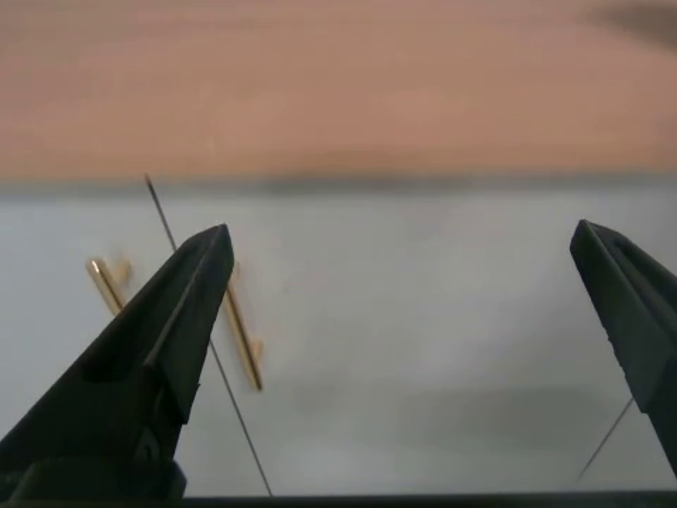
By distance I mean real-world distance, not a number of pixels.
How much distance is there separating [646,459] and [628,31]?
1.818ft

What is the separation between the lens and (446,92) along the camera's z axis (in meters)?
0.310

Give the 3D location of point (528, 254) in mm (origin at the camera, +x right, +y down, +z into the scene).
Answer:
(137, 1, 317)

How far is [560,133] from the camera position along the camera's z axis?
259 mm

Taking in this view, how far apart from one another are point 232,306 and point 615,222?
28.0cm

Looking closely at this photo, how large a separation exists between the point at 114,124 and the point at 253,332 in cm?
18.5

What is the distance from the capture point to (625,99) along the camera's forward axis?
0.961 ft

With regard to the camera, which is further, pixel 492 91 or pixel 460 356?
pixel 460 356

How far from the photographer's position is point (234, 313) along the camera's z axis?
13.86 inches

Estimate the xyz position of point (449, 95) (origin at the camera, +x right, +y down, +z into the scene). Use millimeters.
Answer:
(76, -108, 306)

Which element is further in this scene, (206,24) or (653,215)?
(206,24)

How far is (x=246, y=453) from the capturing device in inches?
22.25

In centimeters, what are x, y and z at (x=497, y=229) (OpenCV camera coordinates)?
(10.8, -1.7, 30.0)

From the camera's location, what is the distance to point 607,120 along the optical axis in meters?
0.270

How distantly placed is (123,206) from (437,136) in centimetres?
19.7

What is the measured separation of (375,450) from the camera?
560 millimetres

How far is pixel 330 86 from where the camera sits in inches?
12.74

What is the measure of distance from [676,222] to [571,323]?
0.118 metres

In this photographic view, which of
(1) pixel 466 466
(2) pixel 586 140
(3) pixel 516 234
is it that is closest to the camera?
(2) pixel 586 140

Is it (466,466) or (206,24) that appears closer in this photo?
(206,24)

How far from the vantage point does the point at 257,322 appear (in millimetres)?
374

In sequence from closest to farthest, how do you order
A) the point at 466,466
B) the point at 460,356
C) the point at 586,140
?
the point at 586,140, the point at 460,356, the point at 466,466

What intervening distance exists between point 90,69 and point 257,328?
244 millimetres
